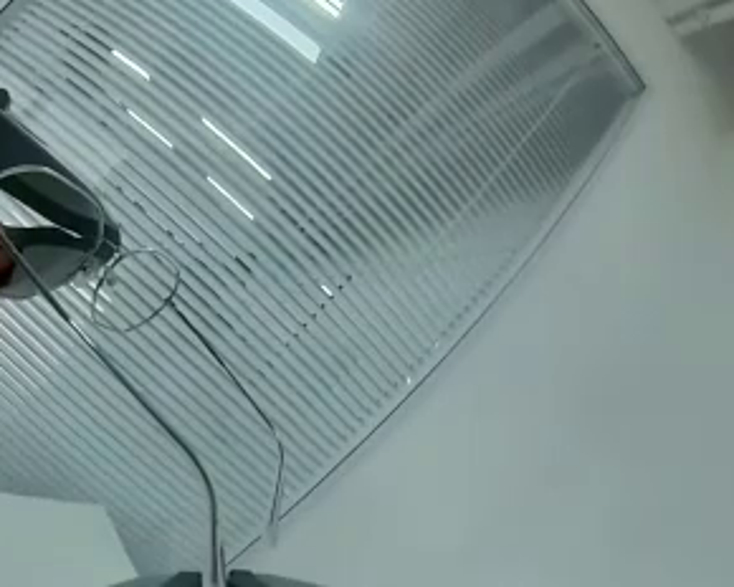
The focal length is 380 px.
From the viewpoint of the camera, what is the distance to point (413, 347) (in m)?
0.74

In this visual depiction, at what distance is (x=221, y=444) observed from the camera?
1.961ft

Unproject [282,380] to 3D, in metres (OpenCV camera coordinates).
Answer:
(-0.141, 0.149, 0.645)

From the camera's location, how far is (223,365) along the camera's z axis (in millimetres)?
596

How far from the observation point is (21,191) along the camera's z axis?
114 millimetres

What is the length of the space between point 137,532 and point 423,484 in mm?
534

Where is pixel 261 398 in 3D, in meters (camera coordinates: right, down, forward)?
(-0.175, 0.180, 0.631)

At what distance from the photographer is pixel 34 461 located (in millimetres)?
444

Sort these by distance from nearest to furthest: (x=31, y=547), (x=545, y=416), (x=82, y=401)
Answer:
(x=31, y=547) < (x=82, y=401) < (x=545, y=416)

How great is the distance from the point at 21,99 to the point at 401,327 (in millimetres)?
802

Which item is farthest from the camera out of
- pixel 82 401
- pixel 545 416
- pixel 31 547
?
pixel 545 416

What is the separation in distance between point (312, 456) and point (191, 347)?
0.990ft

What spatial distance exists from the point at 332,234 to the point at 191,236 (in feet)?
0.80

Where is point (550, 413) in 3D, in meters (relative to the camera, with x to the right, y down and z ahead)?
(0.323, 0.188, 0.660)

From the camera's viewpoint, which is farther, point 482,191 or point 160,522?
point 482,191

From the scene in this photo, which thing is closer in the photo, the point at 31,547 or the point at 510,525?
the point at 31,547

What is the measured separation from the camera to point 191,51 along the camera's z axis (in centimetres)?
58.8

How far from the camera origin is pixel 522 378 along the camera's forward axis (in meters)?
0.69

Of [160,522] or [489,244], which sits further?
[489,244]

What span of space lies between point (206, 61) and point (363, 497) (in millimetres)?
799

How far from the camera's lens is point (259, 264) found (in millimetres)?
638

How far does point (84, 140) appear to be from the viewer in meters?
0.53

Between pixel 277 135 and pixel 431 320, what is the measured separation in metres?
0.43
